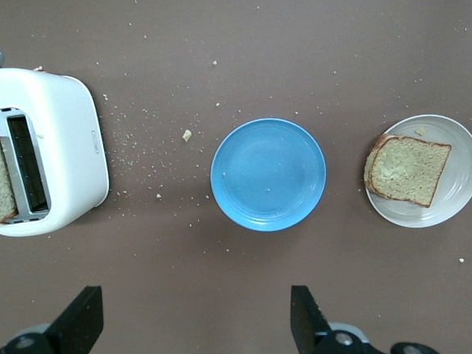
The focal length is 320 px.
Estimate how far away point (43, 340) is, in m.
0.104
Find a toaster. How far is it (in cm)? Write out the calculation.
Pixel: (42, 112)
Opposite edges: (12, 68), (52, 230)
Size in the image = √((52 - 12)² + (230 - 68)²) = 167 px
Actual size ≈ 21.2 cm
Distance = focal length × actual size / size in the image = 320 × 21.2 / 167 = 40.6 cm
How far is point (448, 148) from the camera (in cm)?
53.3
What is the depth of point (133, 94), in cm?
55.0
